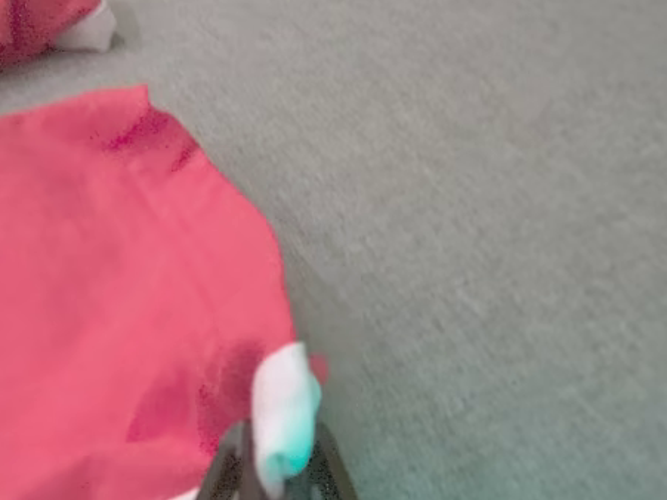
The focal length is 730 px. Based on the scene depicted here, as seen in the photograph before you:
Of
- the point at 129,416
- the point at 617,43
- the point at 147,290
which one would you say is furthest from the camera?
the point at 617,43

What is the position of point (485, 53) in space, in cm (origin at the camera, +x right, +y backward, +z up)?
(4.8, -25.2, 6.1)

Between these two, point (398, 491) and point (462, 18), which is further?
point (462, 18)

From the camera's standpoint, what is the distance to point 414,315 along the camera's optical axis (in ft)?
0.528

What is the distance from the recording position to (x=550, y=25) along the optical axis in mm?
265

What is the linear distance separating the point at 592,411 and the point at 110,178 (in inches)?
4.84

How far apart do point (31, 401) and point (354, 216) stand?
0.091 meters

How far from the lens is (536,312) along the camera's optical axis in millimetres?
160

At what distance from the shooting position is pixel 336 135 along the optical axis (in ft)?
0.716

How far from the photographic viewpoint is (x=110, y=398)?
13.1 cm

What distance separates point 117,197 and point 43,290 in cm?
3.2

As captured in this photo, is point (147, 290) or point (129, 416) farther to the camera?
point (147, 290)

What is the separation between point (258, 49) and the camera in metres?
0.269

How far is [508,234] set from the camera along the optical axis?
7.09 inches

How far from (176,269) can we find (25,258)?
3.8cm

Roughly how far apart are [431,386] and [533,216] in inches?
2.32

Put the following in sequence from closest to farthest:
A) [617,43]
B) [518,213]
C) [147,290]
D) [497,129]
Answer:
1. [147,290]
2. [518,213]
3. [497,129]
4. [617,43]

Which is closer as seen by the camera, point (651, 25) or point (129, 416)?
point (129, 416)

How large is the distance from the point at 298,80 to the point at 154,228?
9.7 centimetres

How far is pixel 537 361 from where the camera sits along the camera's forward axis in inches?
5.92

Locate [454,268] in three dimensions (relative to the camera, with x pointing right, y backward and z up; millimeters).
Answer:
(27, -172, -5)

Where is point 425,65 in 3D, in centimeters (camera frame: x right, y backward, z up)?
(2.8, -24.9, 5.7)

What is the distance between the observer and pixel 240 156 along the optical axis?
0.698 feet
